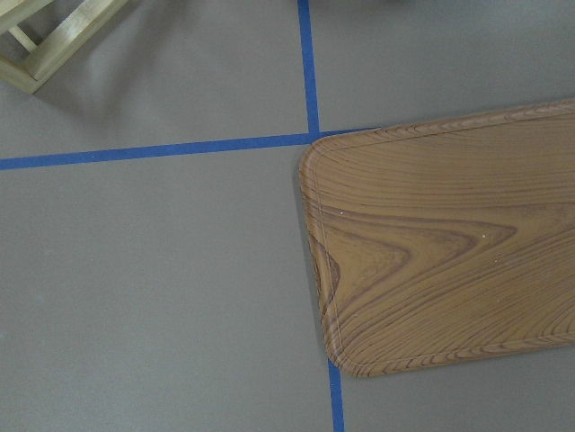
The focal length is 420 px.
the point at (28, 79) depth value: 14.2 inches
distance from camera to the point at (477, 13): 15.1 inches
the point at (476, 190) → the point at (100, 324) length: 14.2 inches
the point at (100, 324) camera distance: 15.1 inches
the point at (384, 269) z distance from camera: 14.6 inches
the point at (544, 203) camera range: 14.6 inches
